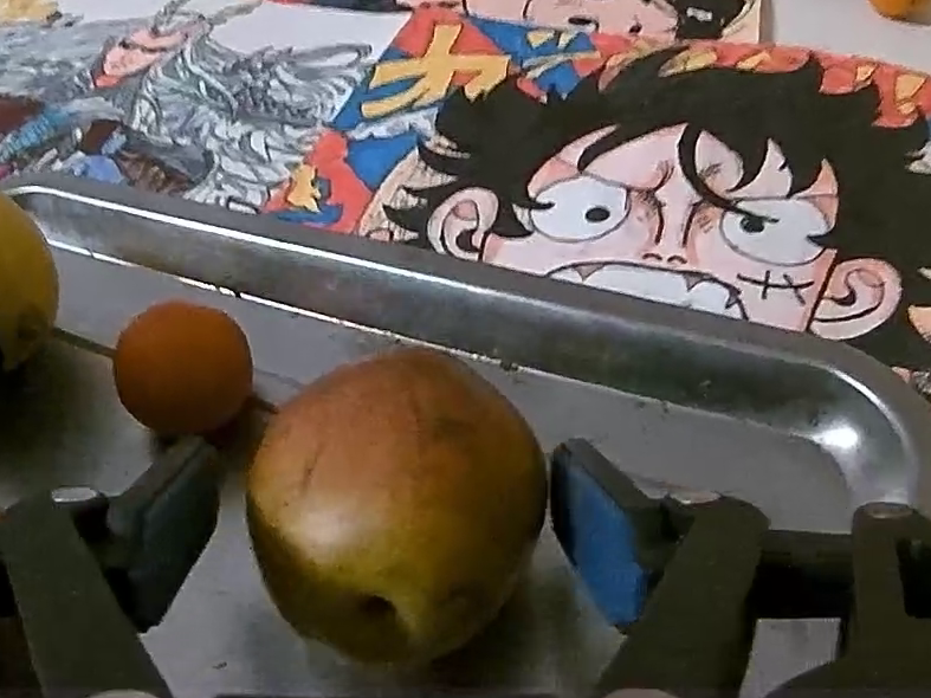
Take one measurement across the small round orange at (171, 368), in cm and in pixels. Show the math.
True size ≈ 3.3 cm
Opposite edges: (113, 376), (251, 359)
Size in pixels = √((251 − 113)² + (376 − 359)²) = 139 px
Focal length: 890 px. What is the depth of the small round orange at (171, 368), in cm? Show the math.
Distance from the camera = focal length × true size / size in pixels = 890 × 3.3 / 139 = 21.1 cm
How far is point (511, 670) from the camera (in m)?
0.152
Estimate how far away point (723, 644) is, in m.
0.065
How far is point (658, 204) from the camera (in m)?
0.247
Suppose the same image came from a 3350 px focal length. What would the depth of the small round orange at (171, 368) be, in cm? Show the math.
Distance from the camera = focal length × true size / size in pixels = 3350 × 3.3 / 139 = 79.5 cm
